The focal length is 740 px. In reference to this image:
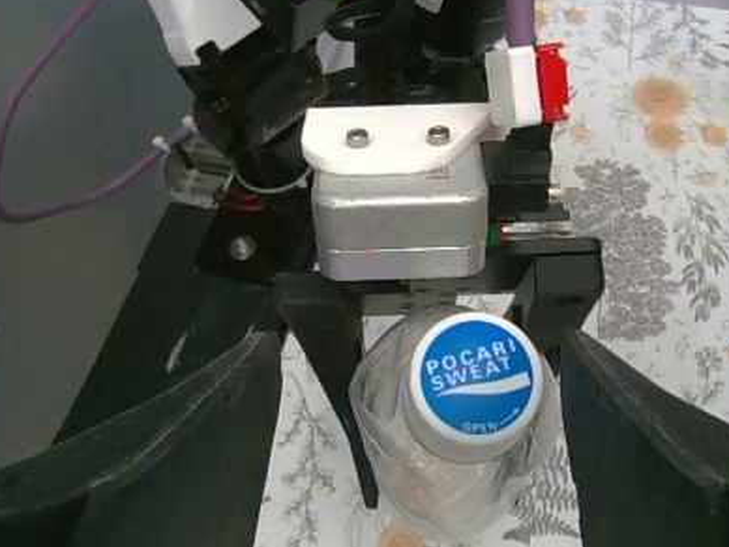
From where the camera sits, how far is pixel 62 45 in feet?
2.337

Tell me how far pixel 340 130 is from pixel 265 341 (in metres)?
0.066

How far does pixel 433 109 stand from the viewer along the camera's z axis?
0.187 meters

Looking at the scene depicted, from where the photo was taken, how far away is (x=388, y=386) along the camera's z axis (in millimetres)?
190

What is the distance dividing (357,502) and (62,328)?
0.829 feet

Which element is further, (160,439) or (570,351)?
(570,351)

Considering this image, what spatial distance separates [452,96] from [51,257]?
428mm

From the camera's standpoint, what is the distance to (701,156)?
543 millimetres

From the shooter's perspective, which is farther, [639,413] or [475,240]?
[475,240]

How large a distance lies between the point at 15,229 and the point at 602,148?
46.7 centimetres

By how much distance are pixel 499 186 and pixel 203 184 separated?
1.488ft

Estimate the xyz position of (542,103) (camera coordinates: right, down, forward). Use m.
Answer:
(0.041, -0.039, 0.166)

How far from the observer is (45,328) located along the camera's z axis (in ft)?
1.801

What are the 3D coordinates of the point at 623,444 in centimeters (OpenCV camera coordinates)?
(3.6, 2.4, 9.9)

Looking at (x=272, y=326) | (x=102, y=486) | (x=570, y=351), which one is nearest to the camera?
(x=102, y=486)

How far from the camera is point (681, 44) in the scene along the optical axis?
607 millimetres

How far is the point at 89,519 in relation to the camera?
68 millimetres

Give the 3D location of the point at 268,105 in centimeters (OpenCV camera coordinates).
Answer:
(-6.0, -10.7, 47.2)

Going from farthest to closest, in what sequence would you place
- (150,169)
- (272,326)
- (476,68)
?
(150,169) → (272,326) → (476,68)

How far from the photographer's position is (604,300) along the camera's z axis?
1.623 ft

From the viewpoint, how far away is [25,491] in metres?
0.073

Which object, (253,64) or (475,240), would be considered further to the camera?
(253,64)

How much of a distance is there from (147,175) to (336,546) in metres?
0.337
